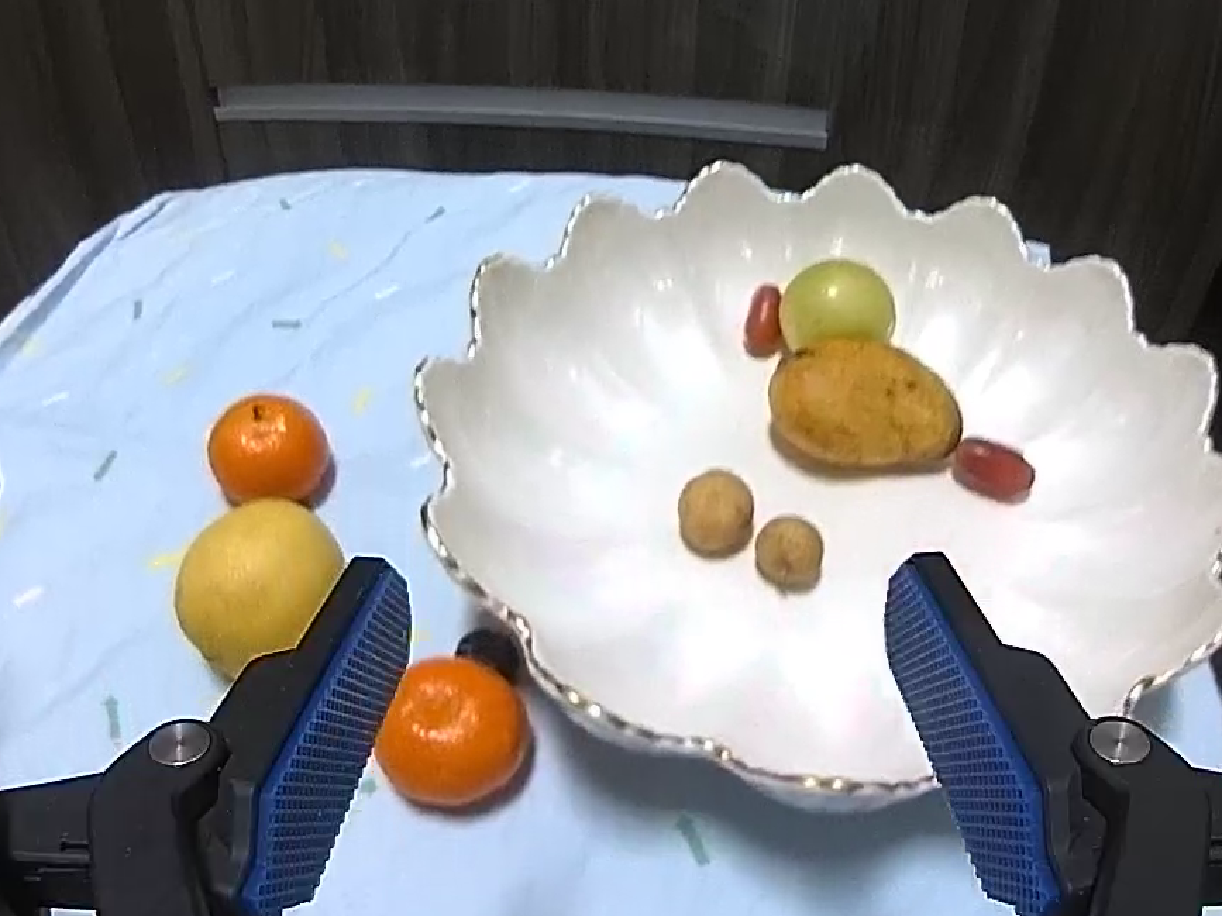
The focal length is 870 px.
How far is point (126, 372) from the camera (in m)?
0.36
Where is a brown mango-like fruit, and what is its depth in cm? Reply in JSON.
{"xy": [863, 405], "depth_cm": 31.1}
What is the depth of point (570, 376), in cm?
34.1
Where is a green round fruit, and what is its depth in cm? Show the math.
Location: (835, 302)
Edge pixels: (780, 310), (892, 297)
Span in pixels = sqrt((892 - 780)**2 + (310 - 297)**2) = 113 px
Physical span ~ 4.7 cm
Depth = focal length * physical span / span in pixels = 870 * 4.7 / 113 = 36.2 cm
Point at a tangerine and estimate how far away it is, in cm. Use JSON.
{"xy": [268, 450], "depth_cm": 29.8}
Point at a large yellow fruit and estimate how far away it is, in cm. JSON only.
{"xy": [257, 584], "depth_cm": 23.4}
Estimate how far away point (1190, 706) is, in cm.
23.9
